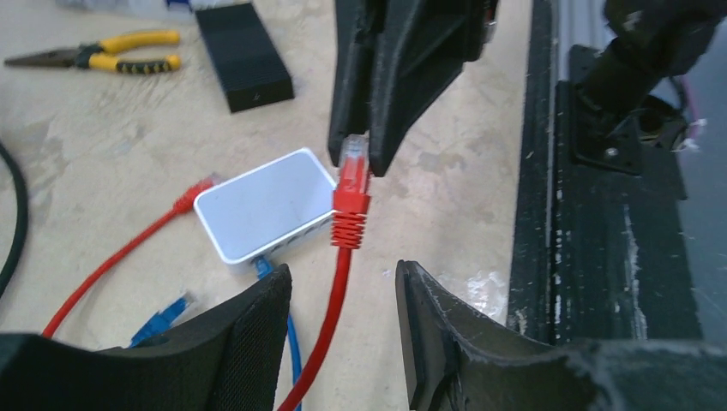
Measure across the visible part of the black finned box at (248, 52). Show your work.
Actual size: about 6.5 cm
Opposite edges: (214, 66), (272, 43)
Size in pixels = sqrt((272 - 214)^2 + (66 - 43)^2) = 62 px
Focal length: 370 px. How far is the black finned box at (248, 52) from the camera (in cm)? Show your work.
Distance = focal length * actual size / size in pixels = 370 * 6.5 / 62 = 38.8 cm
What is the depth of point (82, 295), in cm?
25.7
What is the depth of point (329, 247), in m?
0.297
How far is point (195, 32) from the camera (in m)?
0.421
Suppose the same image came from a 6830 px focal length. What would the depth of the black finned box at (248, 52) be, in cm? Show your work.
Distance = focal length * actual size / size in pixels = 6830 * 6.5 / 62 = 716.0 cm
